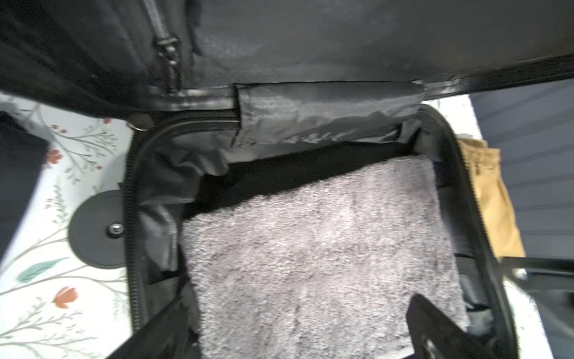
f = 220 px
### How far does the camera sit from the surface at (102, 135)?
0.225 meters

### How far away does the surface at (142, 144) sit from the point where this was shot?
0.143 meters

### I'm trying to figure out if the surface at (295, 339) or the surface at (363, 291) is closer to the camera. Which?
the surface at (295, 339)

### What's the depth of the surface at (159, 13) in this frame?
0.087 meters

